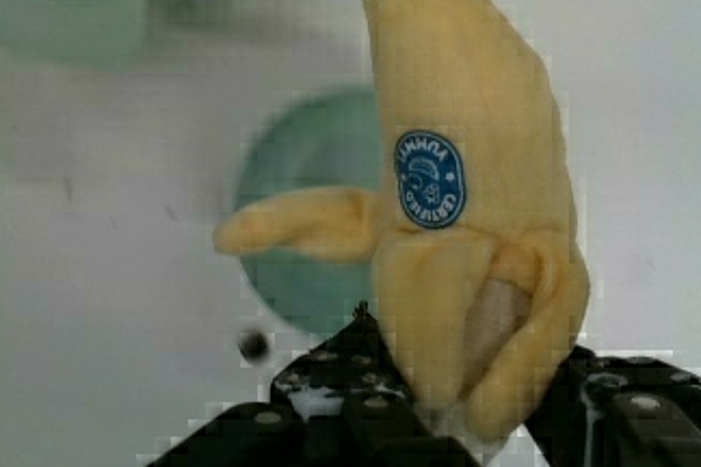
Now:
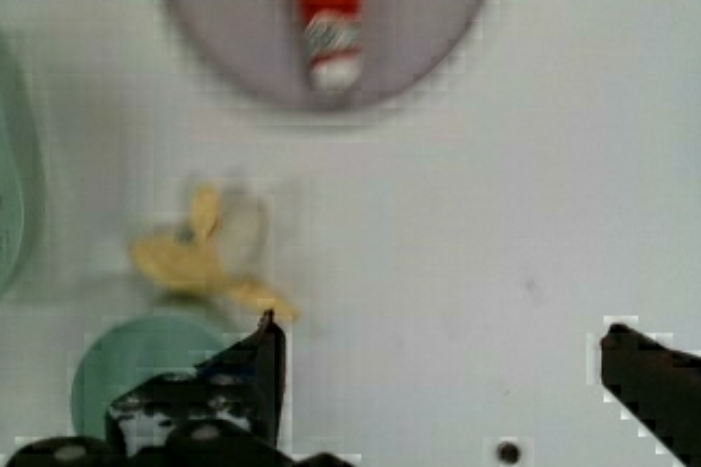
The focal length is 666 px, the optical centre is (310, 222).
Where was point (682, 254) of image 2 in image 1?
out of view
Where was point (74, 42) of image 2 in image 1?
out of view
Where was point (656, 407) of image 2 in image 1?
on the gripper
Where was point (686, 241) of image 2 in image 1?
out of view
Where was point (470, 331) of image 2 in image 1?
out of view
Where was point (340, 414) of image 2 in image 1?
out of view
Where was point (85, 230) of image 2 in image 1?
out of view
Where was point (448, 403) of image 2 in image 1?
out of view
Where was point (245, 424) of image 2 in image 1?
on the gripper
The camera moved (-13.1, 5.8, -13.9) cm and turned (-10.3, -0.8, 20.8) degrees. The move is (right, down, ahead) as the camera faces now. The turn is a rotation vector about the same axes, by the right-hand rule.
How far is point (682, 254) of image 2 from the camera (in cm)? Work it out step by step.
In image 1: out of view, so can't triangulate
Depth ≈ 46.6 cm
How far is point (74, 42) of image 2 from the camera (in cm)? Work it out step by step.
In image 1: out of view, so can't triangulate
Depth ≈ 48.2 cm
